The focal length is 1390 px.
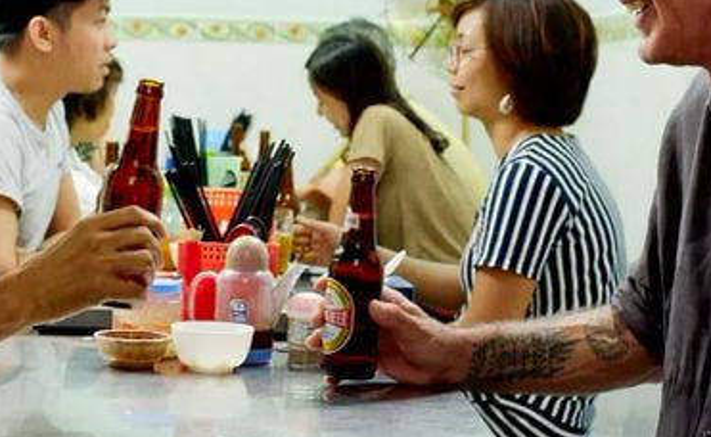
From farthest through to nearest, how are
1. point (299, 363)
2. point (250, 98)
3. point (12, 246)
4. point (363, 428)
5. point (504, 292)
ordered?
point (250, 98)
point (12, 246)
point (504, 292)
point (299, 363)
point (363, 428)

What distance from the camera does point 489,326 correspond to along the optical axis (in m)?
2.06

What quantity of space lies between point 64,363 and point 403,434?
598 millimetres

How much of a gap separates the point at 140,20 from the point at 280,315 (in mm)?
3541

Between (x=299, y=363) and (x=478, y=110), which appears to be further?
(x=478, y=110)

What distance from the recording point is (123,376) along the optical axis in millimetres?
1900

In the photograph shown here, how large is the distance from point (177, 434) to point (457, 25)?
1.58 meters

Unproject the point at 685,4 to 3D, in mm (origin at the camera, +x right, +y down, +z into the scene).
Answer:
(400, -260, 1705)

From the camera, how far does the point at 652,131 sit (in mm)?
4598

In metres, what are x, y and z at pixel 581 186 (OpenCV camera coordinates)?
(0.41, -0.06, 2.55)

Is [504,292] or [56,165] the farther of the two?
[56,165]

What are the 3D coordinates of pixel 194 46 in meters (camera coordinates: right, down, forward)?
(-0.65, -0.70, 5.63)

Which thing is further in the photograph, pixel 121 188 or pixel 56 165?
pixel 56 165

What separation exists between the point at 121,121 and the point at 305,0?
2.95ft

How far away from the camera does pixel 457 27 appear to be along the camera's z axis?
2.96 meters

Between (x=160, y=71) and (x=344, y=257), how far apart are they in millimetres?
3842

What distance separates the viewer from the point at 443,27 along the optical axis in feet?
17.5

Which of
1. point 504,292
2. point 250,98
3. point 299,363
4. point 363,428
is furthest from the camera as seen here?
point 250,98

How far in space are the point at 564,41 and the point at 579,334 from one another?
0.87m

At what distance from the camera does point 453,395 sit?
1.88 m

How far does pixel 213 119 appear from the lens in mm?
5680

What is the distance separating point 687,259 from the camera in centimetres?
182

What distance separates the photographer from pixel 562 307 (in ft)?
8.44
